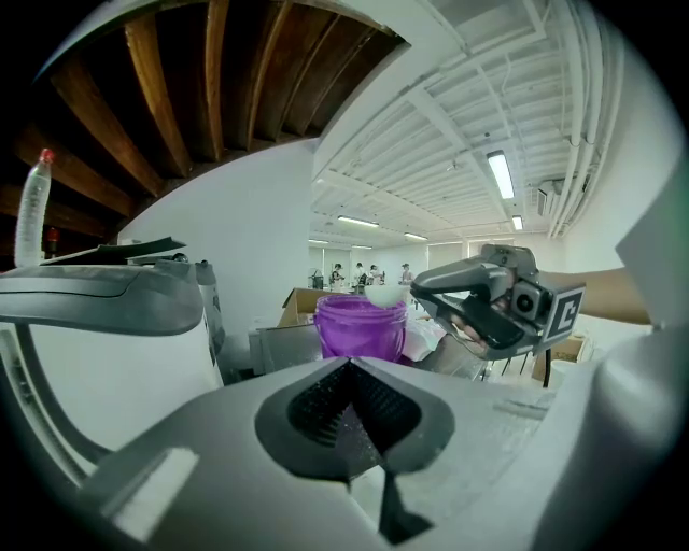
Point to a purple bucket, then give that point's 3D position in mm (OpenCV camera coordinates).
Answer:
(361,328), at (21, 72, 218)

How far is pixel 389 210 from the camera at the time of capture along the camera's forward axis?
11.292ft

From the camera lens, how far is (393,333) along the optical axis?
229 millimetres

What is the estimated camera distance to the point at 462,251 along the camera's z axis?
440.6 cm

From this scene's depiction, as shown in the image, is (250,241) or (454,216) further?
(454,216)

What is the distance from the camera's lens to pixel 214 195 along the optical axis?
101.2 cm

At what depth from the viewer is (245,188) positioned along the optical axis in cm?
115.4

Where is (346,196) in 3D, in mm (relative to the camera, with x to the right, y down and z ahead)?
(-1, -1546, 2933)

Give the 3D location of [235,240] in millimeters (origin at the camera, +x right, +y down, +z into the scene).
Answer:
(-917, -300, 1178)

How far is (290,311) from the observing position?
0.980 m

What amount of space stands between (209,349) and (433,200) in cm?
363.4

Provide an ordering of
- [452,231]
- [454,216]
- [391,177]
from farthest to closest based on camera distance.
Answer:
[452,231] > [454,216] > [391,177]

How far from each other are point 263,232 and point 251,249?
0.176 metres

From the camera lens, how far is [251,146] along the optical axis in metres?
1.054

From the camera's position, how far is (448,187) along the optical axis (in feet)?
7.312

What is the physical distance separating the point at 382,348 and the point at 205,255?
144.8cm

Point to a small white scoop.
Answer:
[385, 292]

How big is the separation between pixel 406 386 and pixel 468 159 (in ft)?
7.421

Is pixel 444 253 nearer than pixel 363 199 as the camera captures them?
No
